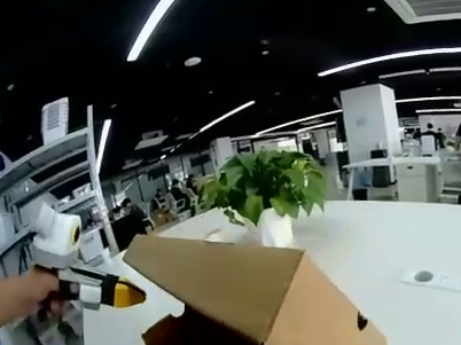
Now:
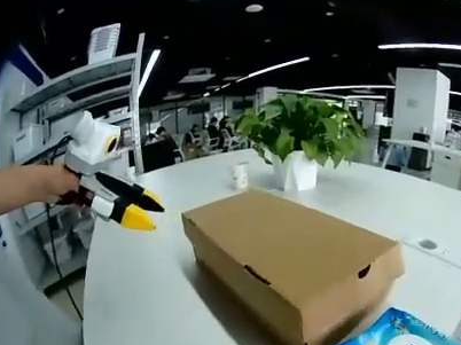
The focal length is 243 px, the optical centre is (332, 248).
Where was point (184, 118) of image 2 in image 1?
[146, 185]
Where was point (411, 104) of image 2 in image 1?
[361, 123]
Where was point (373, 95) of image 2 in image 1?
[323, 123]
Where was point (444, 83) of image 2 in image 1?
[388, 94]
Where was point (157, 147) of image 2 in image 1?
[126, 220]
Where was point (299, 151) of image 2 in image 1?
[270, 209]
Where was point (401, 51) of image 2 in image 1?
[341, 73]
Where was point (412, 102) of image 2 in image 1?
[361, 121]
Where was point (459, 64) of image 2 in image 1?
[398, 72]
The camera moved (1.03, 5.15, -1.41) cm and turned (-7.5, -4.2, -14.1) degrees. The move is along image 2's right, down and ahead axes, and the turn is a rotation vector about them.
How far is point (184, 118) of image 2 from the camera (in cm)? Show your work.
In image 1: (146, 185)
Lens distortion: too large to triangulate
Depth ≈ 468.3 cm
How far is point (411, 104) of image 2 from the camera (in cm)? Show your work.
In image 1: (361, 123)
Lens distortion: too large to triangulate
Depth ≈ 467.0 cm
